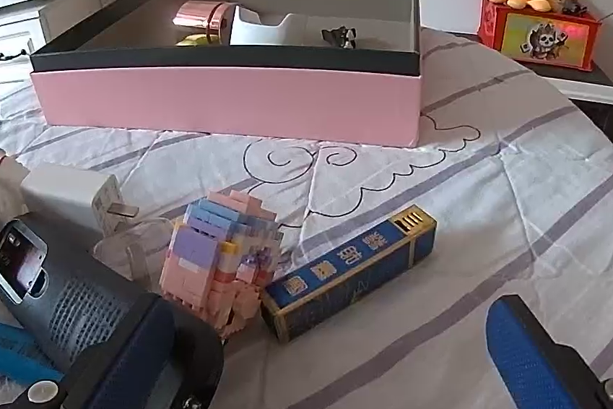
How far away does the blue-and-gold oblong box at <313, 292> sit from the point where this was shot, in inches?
around 6.3 inches
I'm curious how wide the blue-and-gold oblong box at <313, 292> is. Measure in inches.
around 0.8 inches
